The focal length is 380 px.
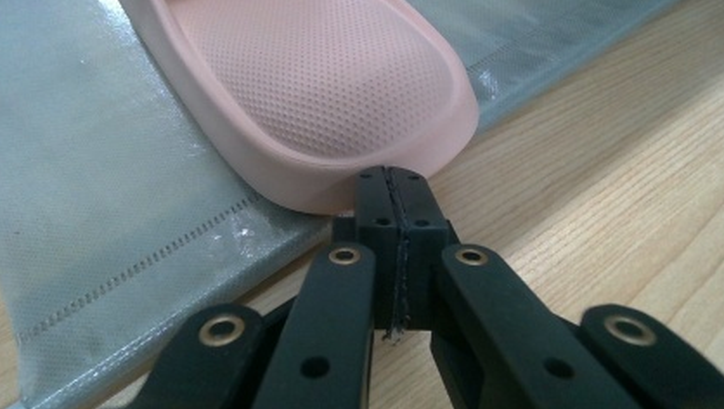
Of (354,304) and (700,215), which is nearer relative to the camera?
(354,304)

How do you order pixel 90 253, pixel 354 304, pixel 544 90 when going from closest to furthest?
1. pixel 354 304
2. pixel 90 253
3. pixel 544 90

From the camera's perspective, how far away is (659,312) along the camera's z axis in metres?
0.119

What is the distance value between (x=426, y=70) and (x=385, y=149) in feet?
0.095

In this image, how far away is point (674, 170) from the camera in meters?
0.145

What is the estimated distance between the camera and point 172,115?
158 mm

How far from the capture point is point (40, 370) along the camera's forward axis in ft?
0.361

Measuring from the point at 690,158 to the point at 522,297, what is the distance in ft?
0.452

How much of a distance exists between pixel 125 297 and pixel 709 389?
0.463ft

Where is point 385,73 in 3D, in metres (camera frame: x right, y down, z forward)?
(0.007, -0.042, 0.120)

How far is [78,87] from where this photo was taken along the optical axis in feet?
0.546

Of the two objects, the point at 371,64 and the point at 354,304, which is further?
the point at 371,64

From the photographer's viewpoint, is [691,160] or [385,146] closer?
[385,146]

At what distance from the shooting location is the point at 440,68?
0.368 feet

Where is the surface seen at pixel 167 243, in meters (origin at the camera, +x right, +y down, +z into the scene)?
(-0.068, 0.014, 0.130)

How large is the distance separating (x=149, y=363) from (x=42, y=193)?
8.2 centimetres

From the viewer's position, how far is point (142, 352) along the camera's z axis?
11.2 cm

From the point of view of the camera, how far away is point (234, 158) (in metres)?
0.127

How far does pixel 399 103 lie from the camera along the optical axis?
11.4cm

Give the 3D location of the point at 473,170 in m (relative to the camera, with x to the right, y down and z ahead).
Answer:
(0.043, -0.013, 0.145)

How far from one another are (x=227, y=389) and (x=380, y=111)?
8.5 cm

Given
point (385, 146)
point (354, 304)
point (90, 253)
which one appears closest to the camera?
point (354, 304)

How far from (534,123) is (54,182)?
192mm
